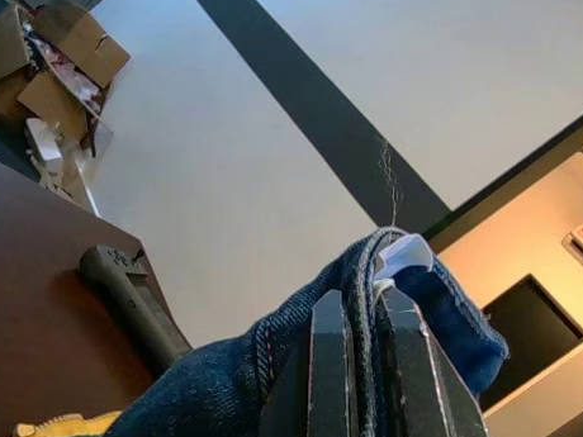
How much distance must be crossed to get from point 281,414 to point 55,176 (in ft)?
6.925

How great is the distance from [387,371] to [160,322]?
541 mm

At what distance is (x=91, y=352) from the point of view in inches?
19.46

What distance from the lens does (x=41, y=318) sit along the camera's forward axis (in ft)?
1.530

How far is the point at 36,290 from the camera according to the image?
0.487 meters

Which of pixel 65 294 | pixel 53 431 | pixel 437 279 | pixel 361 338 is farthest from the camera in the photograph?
pixel 65 294

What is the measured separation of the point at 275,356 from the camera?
109mm

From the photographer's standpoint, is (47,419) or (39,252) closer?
(47,419)

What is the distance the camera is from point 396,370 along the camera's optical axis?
7.5 cm

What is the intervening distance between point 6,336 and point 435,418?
428 millimetres

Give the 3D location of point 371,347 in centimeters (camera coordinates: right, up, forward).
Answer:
(1.3, -2.2, 8.5)

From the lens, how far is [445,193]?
1580 mm

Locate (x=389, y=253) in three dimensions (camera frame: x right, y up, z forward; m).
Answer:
(0.022, -0.008, 0.115)

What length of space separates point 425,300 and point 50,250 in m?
0.515

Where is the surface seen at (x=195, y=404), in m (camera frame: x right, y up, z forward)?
(-0.020, -0.038, 0.107)

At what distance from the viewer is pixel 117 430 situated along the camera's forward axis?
11.4cm

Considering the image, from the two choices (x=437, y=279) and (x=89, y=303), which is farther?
(x=89, y=303)

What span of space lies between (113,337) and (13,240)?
134 mm

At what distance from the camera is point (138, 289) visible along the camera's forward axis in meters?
0.606

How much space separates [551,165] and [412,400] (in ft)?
5.511

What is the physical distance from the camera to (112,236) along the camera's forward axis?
707mm

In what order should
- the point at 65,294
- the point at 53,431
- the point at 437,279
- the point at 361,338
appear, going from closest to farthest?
the point at 361,338
the point at 437,279
the point at 53,431
the point at 65,294

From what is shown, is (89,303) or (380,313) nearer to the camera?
(380,313)
